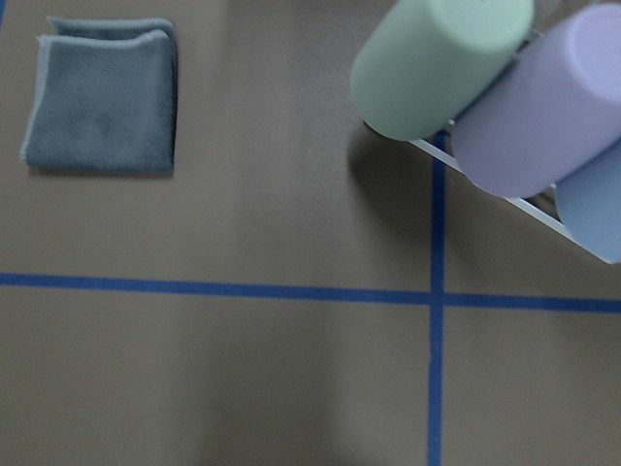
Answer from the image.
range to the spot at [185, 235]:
35.5 cm
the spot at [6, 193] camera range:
36.8 cm
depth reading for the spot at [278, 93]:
36.5 cm
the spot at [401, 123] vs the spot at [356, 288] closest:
The spot at [401, 123]
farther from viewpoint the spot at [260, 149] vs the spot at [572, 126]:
The spot at [260, 149]
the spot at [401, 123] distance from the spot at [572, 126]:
9.6 cm
